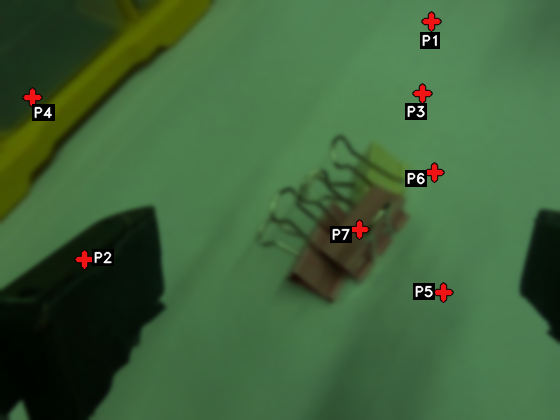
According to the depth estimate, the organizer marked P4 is 23.5 centimetres from the camera.
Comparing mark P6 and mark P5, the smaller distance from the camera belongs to mark P5.
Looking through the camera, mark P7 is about 17.6 centimetres away.
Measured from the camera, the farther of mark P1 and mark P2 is mark P1.
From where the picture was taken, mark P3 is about 24.2 centimetres away.
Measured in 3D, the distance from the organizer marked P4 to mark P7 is 20.8 centimetres.
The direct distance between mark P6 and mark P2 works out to 19.4 centimetres.
